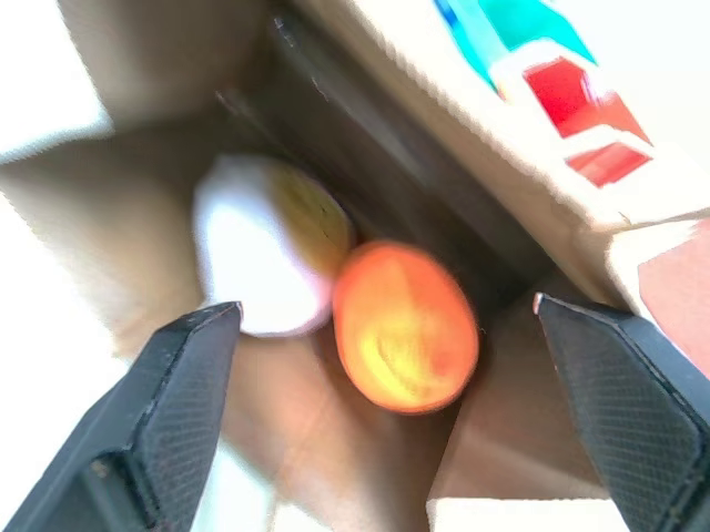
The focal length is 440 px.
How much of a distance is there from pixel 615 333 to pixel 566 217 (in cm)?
2.4

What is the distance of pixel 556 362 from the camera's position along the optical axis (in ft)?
0.320

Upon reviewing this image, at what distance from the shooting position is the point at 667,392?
0.201ft

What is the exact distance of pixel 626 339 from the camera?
0.071 metres

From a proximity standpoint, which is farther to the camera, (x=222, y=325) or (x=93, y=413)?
(x=222, y=325)

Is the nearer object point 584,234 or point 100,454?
point 100,454

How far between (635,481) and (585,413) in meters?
0.015

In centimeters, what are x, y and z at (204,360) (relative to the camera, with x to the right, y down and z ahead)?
(-2.6, 1.7, 8.0)

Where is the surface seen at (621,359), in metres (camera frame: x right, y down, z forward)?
(0.045, 0.015, 0.071)

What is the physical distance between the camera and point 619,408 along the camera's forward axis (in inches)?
2.85

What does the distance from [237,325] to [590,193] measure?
0.079 meters

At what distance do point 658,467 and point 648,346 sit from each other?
0.059ft

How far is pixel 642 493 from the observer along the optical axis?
69 millimetres

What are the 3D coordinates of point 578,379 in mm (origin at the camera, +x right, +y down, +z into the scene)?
(46, 23, 86)

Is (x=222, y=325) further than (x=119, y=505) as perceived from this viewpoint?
Yes

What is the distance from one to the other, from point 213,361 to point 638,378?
73mm

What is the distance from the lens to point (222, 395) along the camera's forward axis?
0.091 meters

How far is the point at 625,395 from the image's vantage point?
0.070 m

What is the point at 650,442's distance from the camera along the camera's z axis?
66 mm

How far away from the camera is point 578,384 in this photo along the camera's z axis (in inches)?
3.41
